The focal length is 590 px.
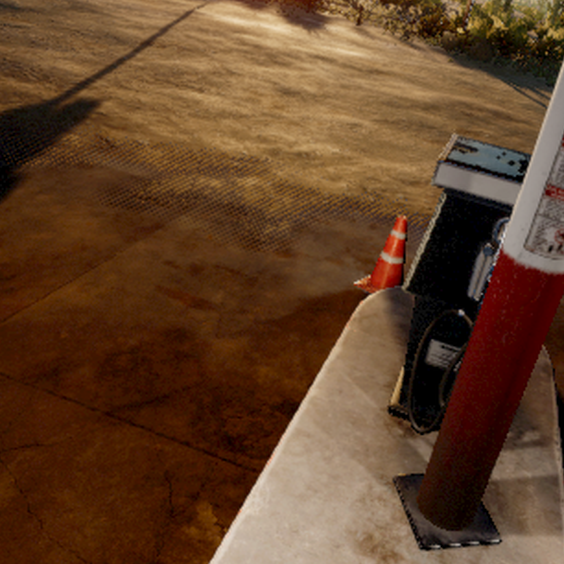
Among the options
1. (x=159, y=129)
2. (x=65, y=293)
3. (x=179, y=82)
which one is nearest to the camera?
(x=65, y=293)

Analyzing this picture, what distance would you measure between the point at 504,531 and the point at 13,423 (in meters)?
2.52

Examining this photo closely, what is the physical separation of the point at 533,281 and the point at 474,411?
0.64 m

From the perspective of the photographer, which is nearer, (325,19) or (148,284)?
(148,284)

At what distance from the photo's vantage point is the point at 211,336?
13.7 ft

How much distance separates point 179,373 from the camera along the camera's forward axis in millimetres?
3800

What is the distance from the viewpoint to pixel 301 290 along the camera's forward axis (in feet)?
16.1

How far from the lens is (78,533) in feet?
9.12

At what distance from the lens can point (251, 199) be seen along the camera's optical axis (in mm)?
6549

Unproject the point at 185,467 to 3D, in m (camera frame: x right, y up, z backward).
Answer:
(-0.47, -0.92, -3.16)

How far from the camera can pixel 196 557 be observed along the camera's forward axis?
2736 millimetres

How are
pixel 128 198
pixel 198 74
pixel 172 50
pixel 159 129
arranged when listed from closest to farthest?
pixel 128 198 < pixel 159 129 < pixel 198 74 < pixel 172 50

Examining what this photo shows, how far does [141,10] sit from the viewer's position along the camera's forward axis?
54.4 feet

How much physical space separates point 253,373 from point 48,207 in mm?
2863

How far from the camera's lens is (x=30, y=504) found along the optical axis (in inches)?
114

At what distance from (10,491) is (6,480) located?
72 millimetres

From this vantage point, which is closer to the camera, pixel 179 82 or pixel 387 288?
pixel 387 288

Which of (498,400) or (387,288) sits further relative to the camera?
(387,288)

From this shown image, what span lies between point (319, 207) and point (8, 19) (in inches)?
378

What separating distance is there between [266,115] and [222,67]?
3.13m

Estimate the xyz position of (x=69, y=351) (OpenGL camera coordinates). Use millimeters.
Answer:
(-1286, -404, -3894)

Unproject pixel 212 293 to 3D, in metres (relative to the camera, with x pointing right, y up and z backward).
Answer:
(-0.50, -0.07, -4.67)

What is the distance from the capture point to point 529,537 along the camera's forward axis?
276 cm
